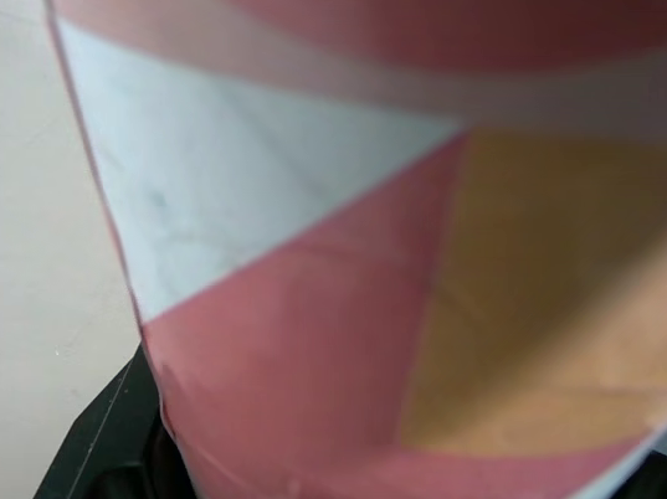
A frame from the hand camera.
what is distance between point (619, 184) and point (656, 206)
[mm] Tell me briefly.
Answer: It comes to 7 millimeters.
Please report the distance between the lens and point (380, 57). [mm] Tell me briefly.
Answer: Estimated at 58 millimeters.
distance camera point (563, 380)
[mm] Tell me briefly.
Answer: About 55 millimeters from the camera.
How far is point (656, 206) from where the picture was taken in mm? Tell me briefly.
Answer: That's 63 millimeters.
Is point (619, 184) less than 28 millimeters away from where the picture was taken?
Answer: no
